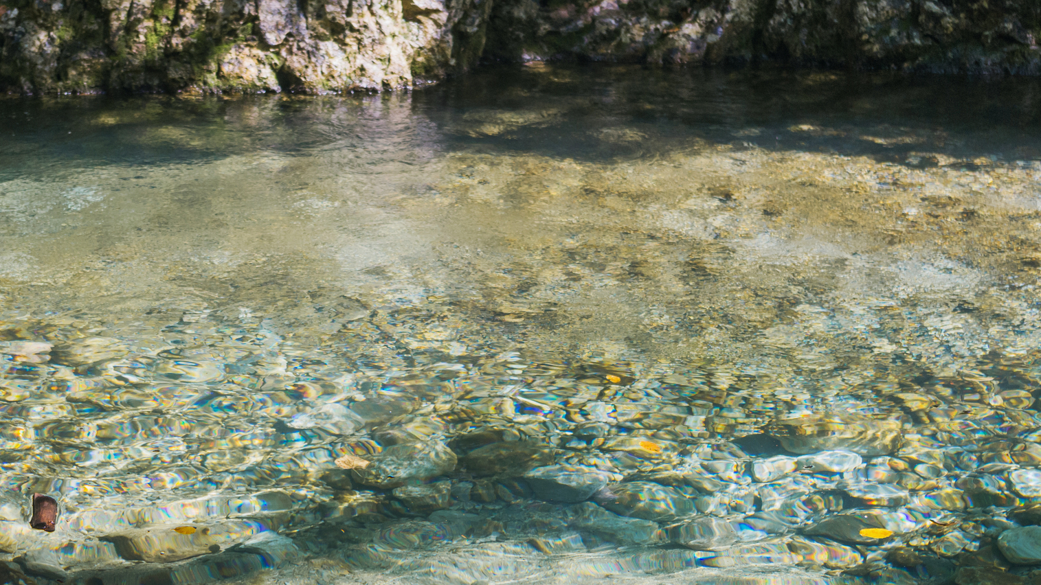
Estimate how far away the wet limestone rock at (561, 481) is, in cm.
296.7
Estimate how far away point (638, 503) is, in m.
2.883
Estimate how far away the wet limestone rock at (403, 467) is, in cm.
304.3
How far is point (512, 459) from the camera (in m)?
3.064
